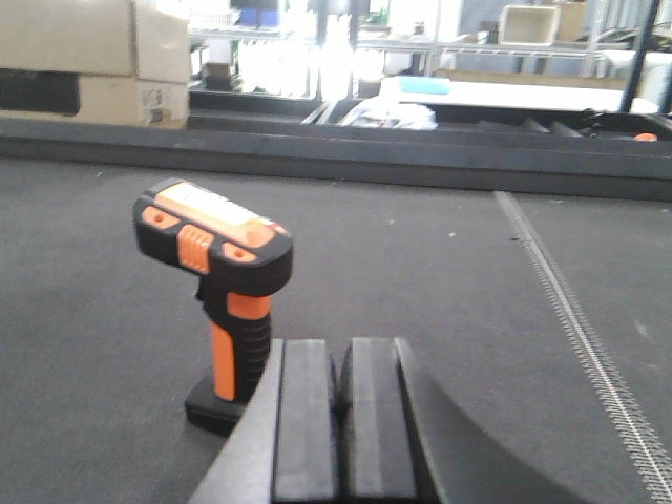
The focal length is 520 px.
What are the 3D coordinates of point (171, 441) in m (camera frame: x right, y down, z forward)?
(-0.119, 0.152, 0.385)

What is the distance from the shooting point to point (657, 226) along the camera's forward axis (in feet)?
2.649

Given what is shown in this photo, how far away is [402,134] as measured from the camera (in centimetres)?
116.7

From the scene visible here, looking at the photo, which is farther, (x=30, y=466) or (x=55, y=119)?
(x=55, y=119)

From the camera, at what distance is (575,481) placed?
1.202ft

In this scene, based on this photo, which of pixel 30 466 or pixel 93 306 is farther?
pixel 93 306

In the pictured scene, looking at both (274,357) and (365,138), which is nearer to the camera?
(274,357)

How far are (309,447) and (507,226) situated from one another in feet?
2.463

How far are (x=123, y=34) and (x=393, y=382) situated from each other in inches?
39.02

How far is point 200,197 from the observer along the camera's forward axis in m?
0.353

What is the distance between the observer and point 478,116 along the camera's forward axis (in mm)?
1909

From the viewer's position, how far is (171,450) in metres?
0.377

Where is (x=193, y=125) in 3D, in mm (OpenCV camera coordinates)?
(-329, -257, 1225)

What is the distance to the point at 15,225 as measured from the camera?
740mm

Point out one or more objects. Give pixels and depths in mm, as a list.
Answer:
- scanner gun (216, 272): 323 mm

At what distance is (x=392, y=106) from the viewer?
1.663 meters

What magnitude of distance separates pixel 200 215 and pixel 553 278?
0.470 metres

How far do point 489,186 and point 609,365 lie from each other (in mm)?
494
